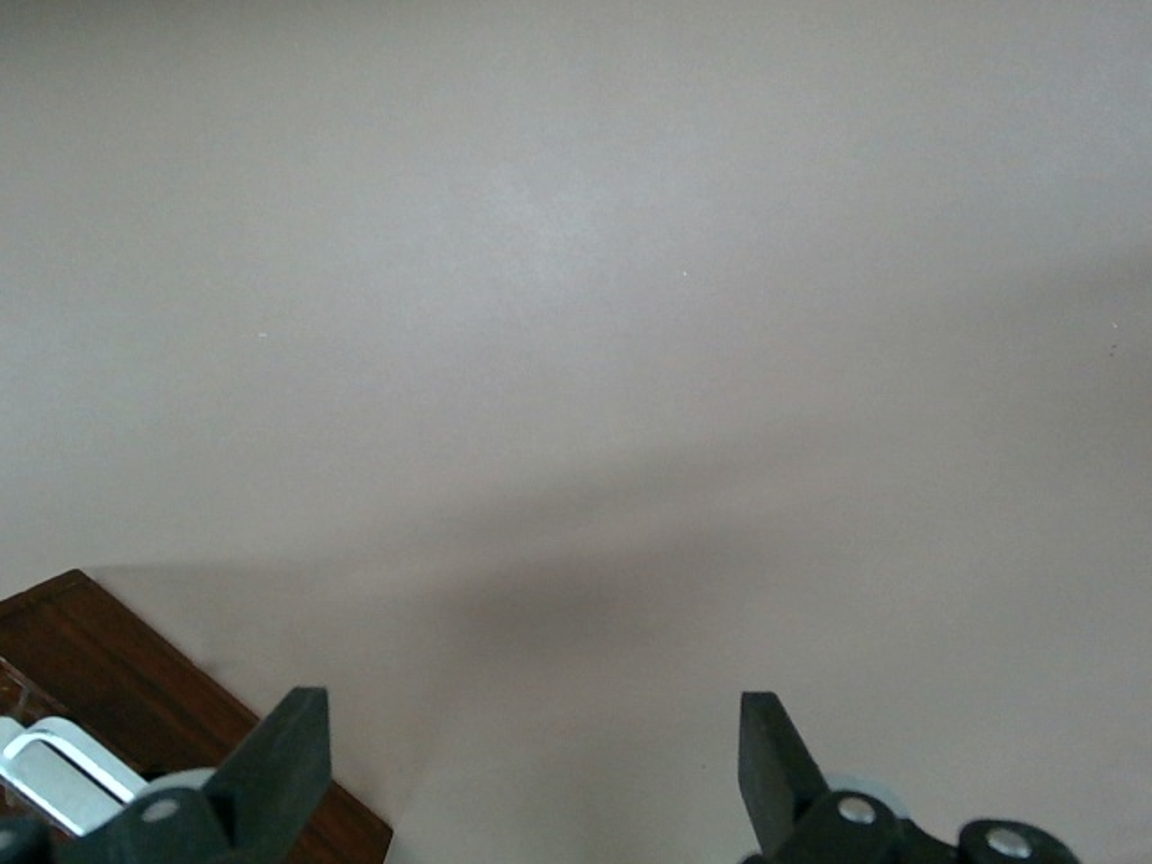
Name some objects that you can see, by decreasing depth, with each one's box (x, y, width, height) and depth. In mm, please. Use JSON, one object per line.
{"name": "dark brown wooden box", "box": [0, 571, 392, 293], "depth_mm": 509}
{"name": "silver metal object", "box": [2, 716, 144, 87], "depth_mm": 437}
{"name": "silver metal object", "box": [0, 716, 122, 119], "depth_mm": 420}

